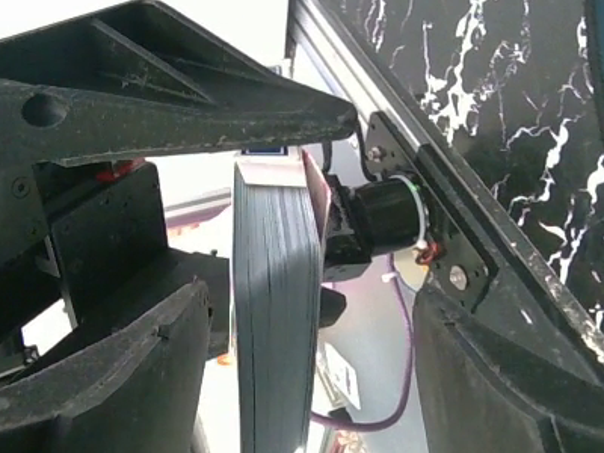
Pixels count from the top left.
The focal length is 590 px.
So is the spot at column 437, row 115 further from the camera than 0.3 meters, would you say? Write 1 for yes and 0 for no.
1
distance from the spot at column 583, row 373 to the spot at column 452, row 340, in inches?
12.8 inches.
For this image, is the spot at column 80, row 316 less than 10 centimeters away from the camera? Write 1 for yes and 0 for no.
0
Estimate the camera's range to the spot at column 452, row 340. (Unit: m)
0.105 meters.
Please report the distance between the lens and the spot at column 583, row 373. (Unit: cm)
37.8 centimeters.
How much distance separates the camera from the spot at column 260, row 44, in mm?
713 millimeters.
